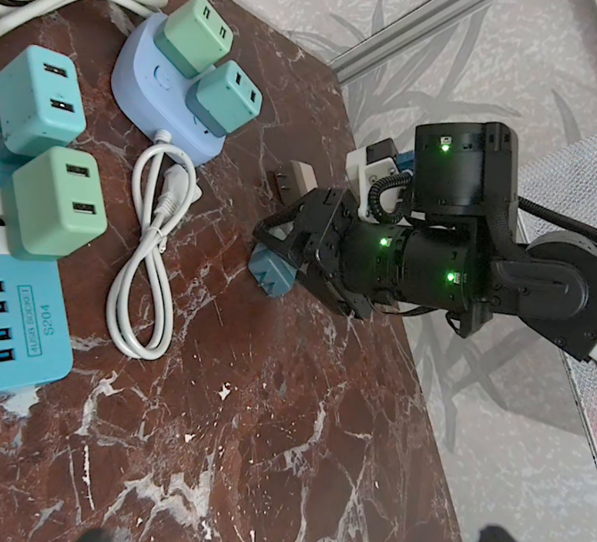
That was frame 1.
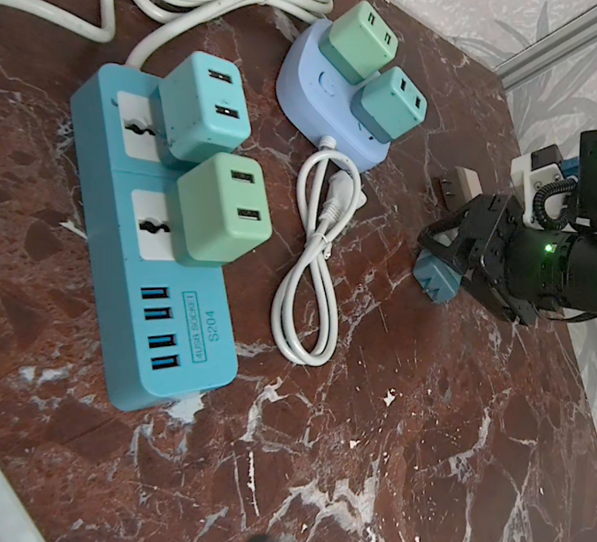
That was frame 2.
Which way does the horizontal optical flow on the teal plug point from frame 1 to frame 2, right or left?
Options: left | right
right
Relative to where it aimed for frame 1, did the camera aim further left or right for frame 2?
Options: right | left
left
